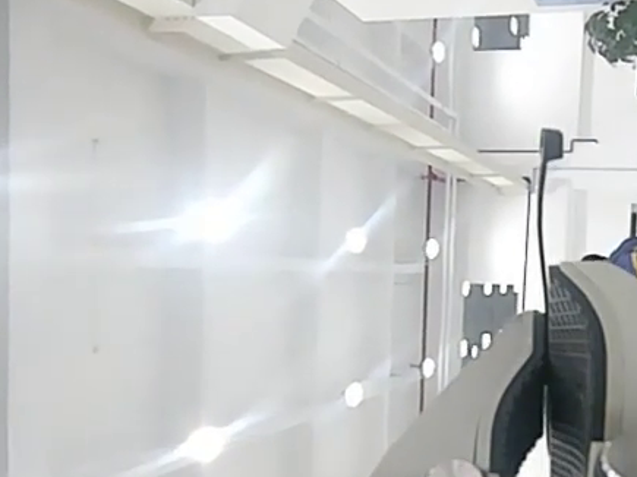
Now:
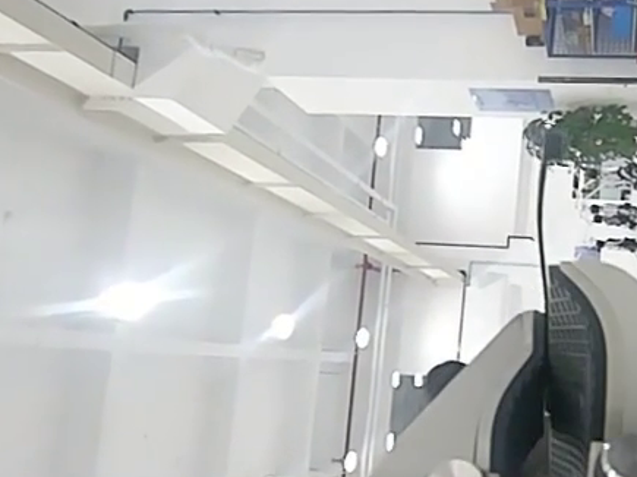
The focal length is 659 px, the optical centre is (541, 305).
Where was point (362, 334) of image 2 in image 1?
[431, 244]
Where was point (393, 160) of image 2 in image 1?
[451, 65]
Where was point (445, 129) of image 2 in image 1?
[503, 29]
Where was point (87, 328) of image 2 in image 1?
[179, 249]
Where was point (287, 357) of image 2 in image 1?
[362, 270]
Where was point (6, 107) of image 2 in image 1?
[80, 35]
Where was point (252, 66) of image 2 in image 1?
out of view
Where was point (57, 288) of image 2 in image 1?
[148, 211]
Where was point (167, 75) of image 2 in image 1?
out of view
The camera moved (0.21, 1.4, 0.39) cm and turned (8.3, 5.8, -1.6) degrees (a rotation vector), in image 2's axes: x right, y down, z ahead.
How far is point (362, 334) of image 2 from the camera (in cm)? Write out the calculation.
In image 1: (431, 244)
Lens distortion: small
Corrected for the turn = (431, 244) rotated by (-8.3, -5.8, 1.6) degrees = (362, 335)
Parallax in y = 335 − 334 = 1 px, too small to triangulate
Depth by eye ≈ 769.3 cm
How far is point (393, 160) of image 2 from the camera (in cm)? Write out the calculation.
In image 1: (451, 65)
Lens distortion: small
Corrected for the turn = (451, 65) rotated by (-8.3, -5.8, 1.6) degrees = (392, 162)
Parallax in y = 162 − 160 = 2 px, too small to triangulate
Depth by eye ≈ 774.7 cm
